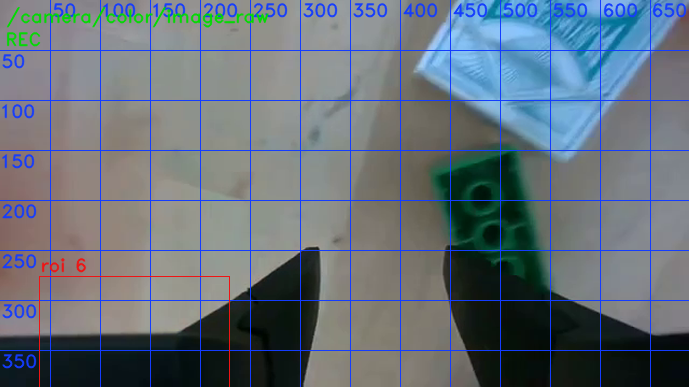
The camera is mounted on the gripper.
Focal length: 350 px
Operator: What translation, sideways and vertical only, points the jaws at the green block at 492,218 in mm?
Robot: 45 right, then 2 up
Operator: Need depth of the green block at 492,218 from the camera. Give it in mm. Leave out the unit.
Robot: 133
